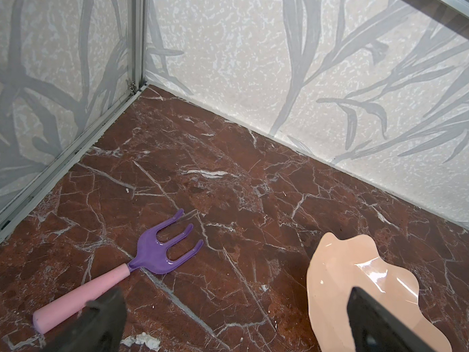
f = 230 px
### If a box is put right beside the toy fork located at (151, 258) on its left-hand side in the picture, is it horizontally closer to the pink handle located at (57, 311) than the toy fork located at (151, 258) is?
yes

### Once the photo is flipped left to right, which side of the frame holds the toy fork located at (151, 258), right or left?
right

### When handing tools across in bottom-to-top image order, which of the pink handle located at (57, 311) or the toy fork located at (151, 258) passes over last?
the toy fork

### Suppose you tipped the photo onto its side so its top edge faced right. Which of the toy fork located at (151, 258) or the pink handle located at (57, 311) would sit nearer the left edge?
the pink handle

